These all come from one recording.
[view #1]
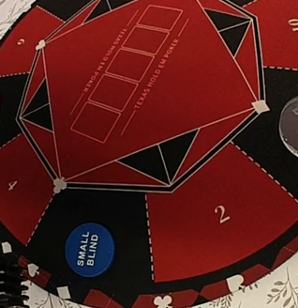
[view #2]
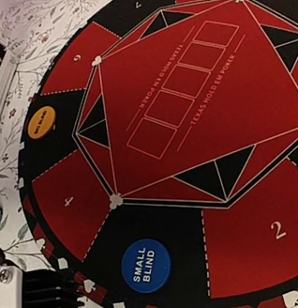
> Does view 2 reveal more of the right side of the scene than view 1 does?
No.
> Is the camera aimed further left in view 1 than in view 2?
No.
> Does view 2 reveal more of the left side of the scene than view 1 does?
Yes.
